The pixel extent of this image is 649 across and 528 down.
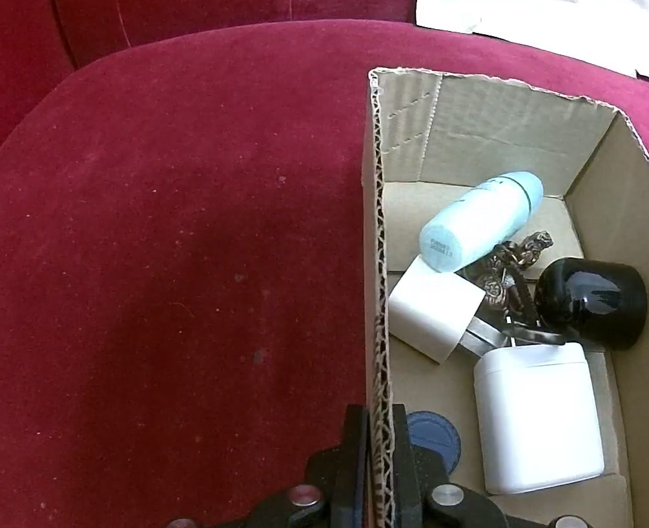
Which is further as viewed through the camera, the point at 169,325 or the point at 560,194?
the point at 560,194

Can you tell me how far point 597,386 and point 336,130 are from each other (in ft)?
0.630

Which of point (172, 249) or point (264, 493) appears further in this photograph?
point (172, 249)

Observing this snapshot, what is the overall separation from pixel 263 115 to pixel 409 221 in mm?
123

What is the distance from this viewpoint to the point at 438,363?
146 millimetres

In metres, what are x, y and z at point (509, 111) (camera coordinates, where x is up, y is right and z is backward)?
(0.069, 0.078, -0.151)

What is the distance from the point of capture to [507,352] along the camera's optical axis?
0.122 m

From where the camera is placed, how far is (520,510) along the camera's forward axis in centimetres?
11.1

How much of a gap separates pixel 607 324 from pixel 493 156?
0.095 m

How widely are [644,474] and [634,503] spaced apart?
0.049ft

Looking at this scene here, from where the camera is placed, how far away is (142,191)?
21.0 centimetres

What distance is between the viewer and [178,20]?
34.4 cm

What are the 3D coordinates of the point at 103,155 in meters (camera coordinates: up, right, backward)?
(0.077, -0.151, -0.234)

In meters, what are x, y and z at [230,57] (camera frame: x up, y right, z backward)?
(0.172, -0.081, -0.292)

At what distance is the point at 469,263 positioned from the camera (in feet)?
0.452

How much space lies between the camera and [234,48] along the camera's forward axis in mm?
302

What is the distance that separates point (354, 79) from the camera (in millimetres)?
258

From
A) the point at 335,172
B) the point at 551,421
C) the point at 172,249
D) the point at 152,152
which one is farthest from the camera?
the point at 152,152

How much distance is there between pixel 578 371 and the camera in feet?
0.376

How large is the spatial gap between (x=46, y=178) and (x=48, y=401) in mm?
167

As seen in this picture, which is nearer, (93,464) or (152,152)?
(93,464)

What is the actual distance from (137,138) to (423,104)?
0.187 metres

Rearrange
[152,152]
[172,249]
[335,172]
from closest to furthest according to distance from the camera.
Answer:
1. [172,249]
2. [335,172]
3. [152,152]
